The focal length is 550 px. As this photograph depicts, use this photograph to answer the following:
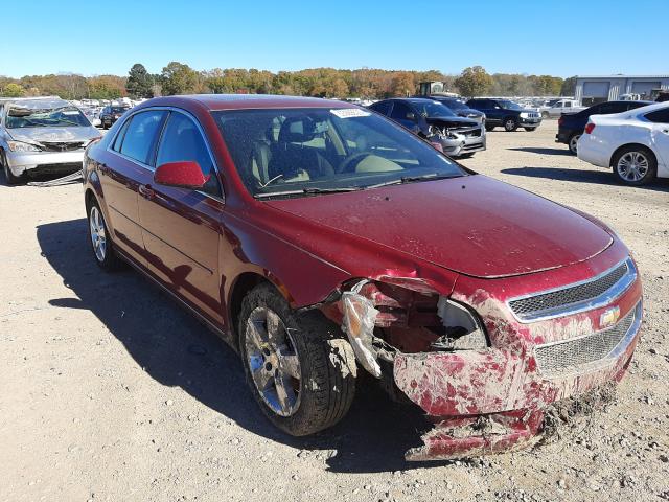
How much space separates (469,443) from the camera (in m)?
2.20

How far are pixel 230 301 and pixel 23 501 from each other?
132cm

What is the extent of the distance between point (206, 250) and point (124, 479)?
1287 millimetres

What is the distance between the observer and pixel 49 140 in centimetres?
1123

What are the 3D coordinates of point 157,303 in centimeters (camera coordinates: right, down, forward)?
(-153, 46, 471)

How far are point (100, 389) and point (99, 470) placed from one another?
81 centimetres

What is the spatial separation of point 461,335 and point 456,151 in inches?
469

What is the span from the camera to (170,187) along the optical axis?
366 centimetres

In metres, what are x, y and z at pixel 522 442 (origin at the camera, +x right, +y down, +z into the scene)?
(0.77, 0.79, 2.24)

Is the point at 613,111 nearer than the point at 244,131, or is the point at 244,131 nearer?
the point at 244,131

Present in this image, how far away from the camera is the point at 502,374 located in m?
2.12

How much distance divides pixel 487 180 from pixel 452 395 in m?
1.91

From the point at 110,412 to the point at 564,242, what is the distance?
2.62 metres

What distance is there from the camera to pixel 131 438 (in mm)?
2896

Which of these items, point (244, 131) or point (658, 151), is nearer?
point (244, 131)

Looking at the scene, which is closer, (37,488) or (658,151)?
(37,488)

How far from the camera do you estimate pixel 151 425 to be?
118 inches

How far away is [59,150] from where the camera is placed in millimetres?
11281

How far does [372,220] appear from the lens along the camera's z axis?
267cm

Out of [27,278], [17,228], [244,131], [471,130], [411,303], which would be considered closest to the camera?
[411,303]

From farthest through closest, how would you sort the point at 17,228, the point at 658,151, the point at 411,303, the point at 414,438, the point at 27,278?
the point at 658,151 → the point at 17,228 → the point at 27,278 → the point at 414,438 → the point at 411,303

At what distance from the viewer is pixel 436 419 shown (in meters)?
2.24

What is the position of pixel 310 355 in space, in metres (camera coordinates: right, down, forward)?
(-0.11, 0.48, 2.51)
